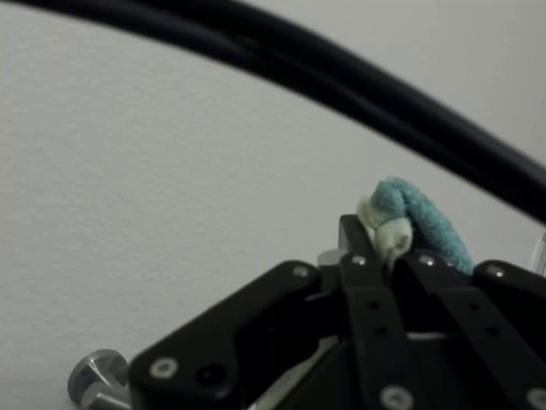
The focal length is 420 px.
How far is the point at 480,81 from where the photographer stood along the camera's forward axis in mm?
789

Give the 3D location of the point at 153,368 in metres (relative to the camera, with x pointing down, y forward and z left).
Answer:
(0.034, 0.087, 0.024)

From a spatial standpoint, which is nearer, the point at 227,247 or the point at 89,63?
the point at 89,63

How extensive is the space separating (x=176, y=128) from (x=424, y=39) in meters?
0.455

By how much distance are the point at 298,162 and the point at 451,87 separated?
0.383m

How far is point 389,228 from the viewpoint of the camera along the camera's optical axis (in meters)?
0.144

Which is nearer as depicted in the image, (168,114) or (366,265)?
(366,265)

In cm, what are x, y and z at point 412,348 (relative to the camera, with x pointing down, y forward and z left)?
(3.2, 9.1, -3.1)

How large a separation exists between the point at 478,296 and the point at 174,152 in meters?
0.354

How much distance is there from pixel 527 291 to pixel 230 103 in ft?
1.252

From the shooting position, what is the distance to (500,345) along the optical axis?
0.274 feet

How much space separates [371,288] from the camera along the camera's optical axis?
0.350ft

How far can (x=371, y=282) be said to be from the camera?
118 mm

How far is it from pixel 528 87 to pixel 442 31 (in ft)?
1.293

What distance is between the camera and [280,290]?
0.114m

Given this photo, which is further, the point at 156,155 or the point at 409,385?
the point at 156,155

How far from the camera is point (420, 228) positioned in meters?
0.144

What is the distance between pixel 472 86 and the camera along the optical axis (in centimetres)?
77.1

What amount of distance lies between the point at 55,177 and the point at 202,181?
0.134 m

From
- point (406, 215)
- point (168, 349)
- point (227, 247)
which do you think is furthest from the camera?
point (227, 247)

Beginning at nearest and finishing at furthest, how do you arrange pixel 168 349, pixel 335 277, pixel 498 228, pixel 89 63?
pixel 168 349, pixel 335 277, pixel 89 63, pixel 498 228

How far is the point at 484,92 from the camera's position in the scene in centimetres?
80.2

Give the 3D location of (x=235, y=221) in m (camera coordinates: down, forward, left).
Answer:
(0.018, 0.465, 0.041)
